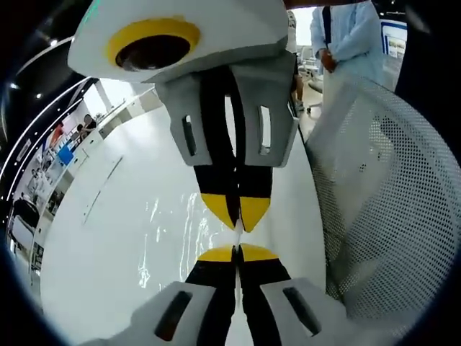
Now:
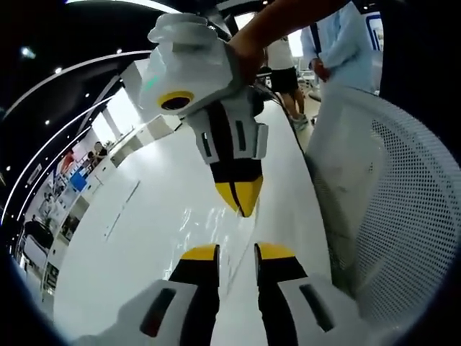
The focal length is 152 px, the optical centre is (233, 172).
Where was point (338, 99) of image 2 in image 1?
[349, 89]
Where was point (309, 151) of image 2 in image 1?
[310, 140]
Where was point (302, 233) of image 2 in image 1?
[297, 230]
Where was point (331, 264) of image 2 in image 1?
[324, 268]
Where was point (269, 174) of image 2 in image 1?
hidden
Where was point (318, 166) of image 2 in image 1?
[318, 156]
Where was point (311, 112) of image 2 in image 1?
[308, 101]
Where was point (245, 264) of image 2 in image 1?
hidden
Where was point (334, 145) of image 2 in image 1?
[339, 137]
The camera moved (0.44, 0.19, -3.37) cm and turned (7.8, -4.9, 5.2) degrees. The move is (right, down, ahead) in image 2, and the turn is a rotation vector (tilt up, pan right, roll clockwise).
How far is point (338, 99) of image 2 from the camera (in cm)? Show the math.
Match in image 1: (349, 89)
Lens distortion: too large to triangulate
Estimated depth ≈ 19.8 cm
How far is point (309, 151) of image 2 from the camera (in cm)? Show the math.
Match in image 1: (310, 140)
Lens distortion: too large to triangulate
Estimated depth ≈ 30.8 cm
